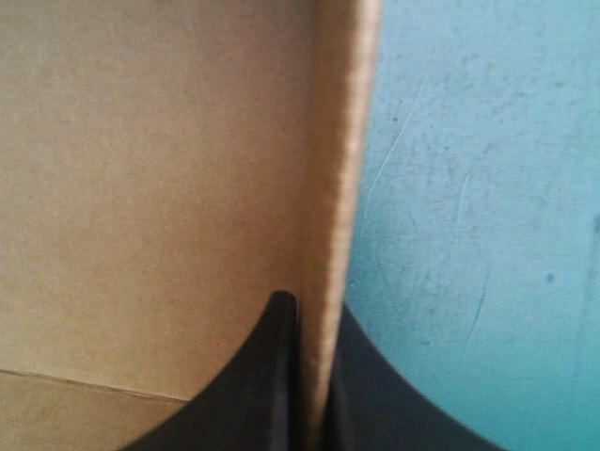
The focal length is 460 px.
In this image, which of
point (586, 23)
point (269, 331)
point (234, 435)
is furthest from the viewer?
point (586, 23)

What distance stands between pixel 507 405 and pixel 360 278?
102mm

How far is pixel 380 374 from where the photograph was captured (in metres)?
0.083

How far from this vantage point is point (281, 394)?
0.076m

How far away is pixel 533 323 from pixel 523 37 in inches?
6.02

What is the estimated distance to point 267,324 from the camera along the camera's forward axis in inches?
3.98

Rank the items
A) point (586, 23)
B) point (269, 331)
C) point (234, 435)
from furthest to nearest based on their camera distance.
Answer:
point (586, 23) → point (269, 331) → point (234, 435)

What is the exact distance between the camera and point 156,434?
0.065 meters

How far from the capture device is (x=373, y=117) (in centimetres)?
25.1

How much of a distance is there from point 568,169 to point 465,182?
5.4cm

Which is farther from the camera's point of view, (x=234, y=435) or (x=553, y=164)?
(x=553, y=164)

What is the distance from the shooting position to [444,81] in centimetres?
25.0

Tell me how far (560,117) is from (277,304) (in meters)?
0.213

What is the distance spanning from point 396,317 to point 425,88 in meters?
0.126

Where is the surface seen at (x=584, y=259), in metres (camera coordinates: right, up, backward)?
(0.151, -0.018, -0.250)

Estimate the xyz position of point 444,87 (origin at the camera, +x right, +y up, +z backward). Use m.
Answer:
(0.078, 0.075, -0.250)

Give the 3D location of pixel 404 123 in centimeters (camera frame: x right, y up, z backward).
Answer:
(5.7, 5.5, -25.1)

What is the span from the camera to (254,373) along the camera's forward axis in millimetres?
82

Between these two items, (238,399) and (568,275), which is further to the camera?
(568,275)

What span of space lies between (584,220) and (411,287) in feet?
0.320

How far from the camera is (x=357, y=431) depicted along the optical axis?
65 millimetres

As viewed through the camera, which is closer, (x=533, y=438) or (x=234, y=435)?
(x=234, y=435)

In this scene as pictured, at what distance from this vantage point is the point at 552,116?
0.813 feet
